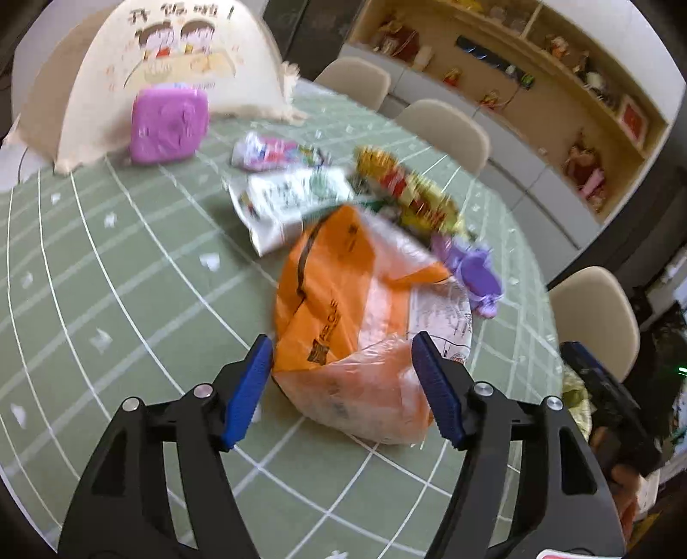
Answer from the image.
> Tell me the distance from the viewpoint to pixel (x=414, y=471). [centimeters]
~13.4 cm.
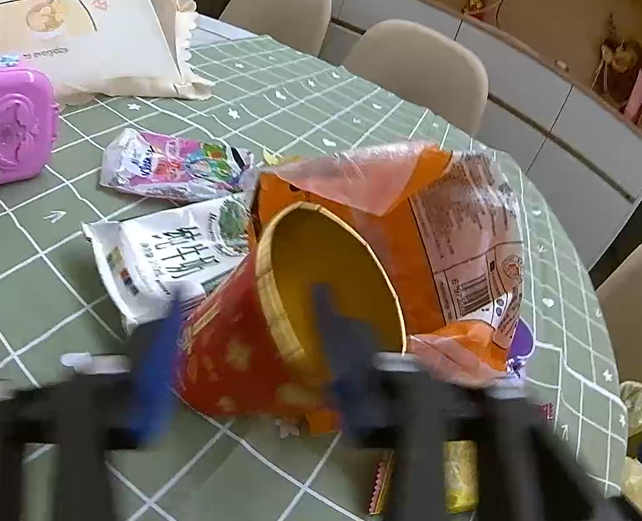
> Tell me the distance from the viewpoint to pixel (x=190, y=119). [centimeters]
~33.8 cm.
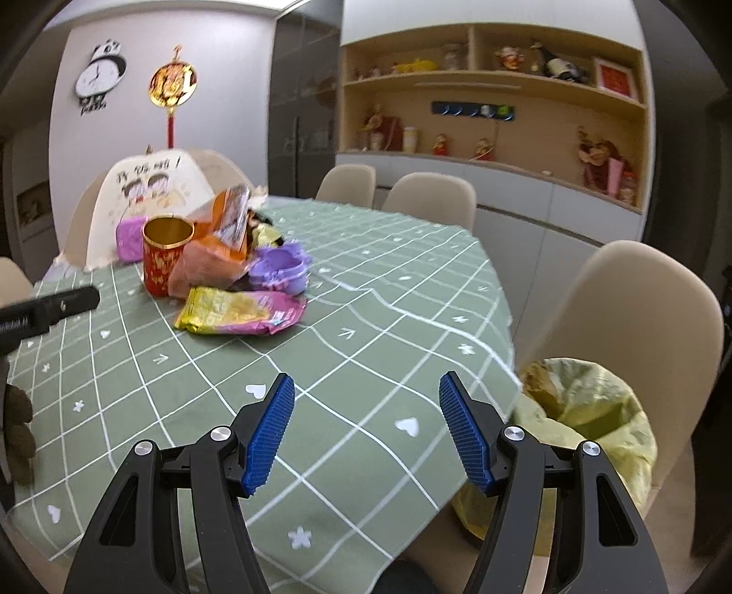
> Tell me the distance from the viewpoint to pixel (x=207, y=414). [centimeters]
~16.2 cm.
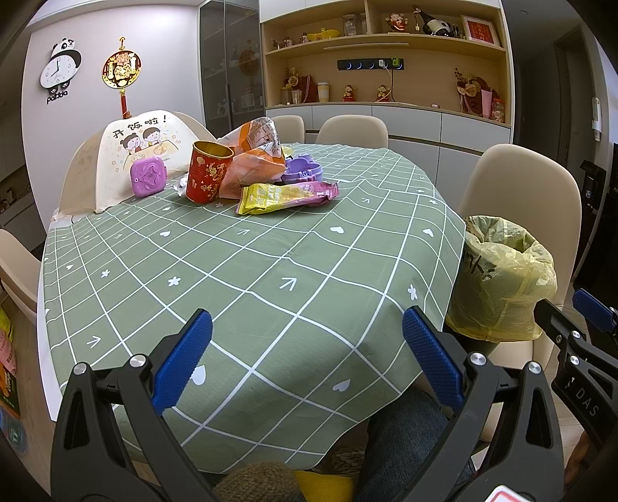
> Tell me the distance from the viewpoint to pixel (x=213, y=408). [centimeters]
~10.5 cm.
